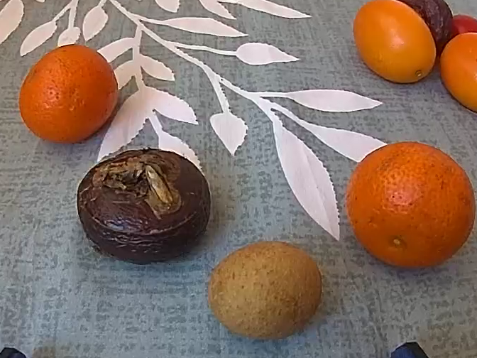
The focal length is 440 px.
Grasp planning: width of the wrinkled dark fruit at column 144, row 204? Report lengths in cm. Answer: Approximately 3.9 centimeters
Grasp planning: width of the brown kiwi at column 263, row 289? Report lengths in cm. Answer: Approximately 2.9 centimeters
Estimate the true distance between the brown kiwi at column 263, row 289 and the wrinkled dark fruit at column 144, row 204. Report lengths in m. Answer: Approximately 0.040 meters
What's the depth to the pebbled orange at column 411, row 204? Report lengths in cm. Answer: Approximately 10.7 centimeters
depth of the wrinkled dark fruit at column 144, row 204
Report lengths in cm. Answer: Approximately 11.7 centimeters
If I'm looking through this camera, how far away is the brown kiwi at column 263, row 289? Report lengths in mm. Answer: Approximately 102 millimeters
